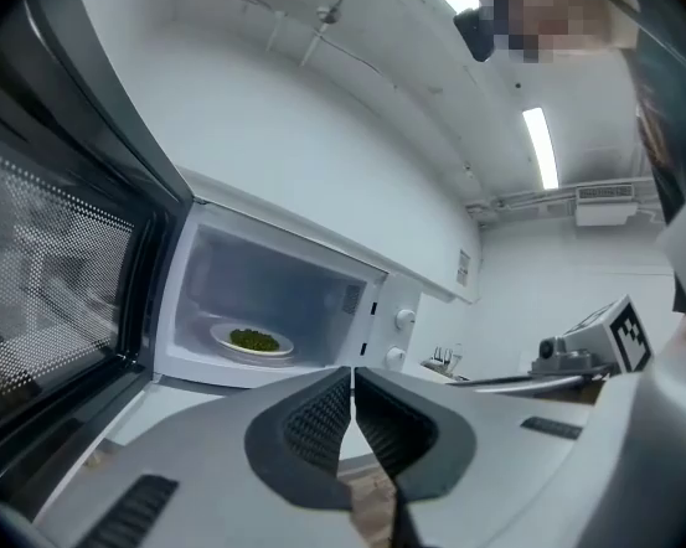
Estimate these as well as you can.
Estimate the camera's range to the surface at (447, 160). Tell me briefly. Roughly 218 centimeters from the viewpoint.
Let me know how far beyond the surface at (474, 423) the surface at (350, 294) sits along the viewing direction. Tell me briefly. The surface at (350, 294) is 33 centimeters farther back.
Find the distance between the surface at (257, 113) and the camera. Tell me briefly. Roughly 118 centimeters.
